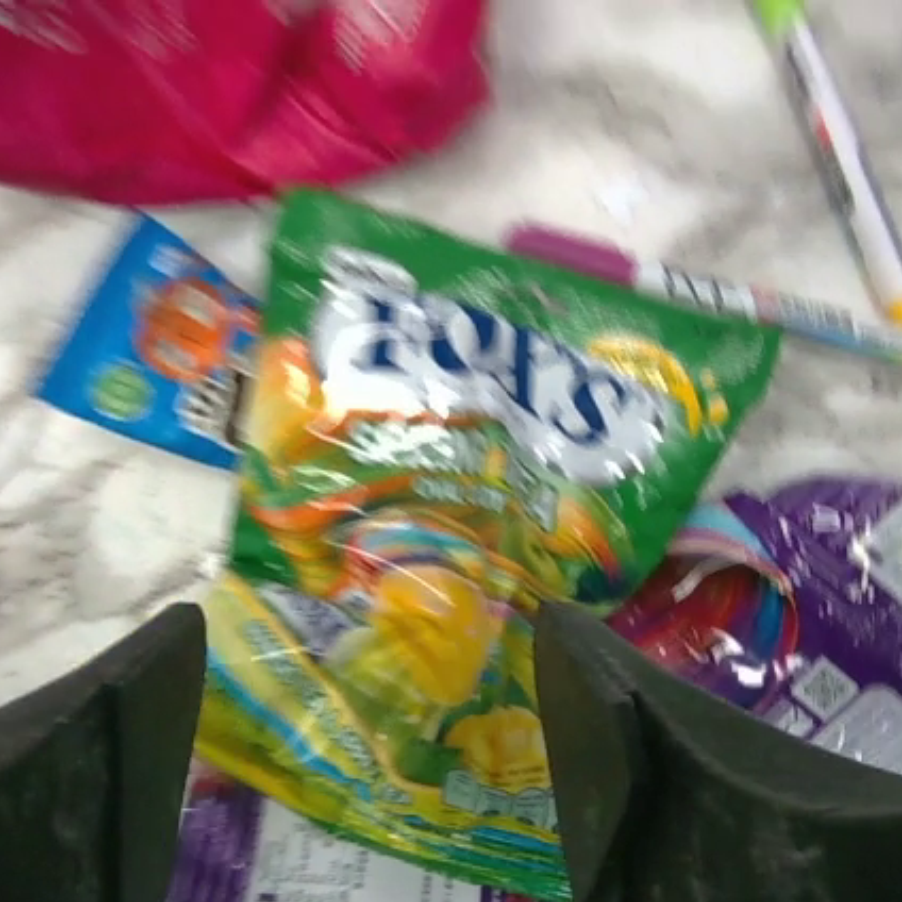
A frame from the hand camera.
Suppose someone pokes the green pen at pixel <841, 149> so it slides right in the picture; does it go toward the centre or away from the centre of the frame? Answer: away from the centre
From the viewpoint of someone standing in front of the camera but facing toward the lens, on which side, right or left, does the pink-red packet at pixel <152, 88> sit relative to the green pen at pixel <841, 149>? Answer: right
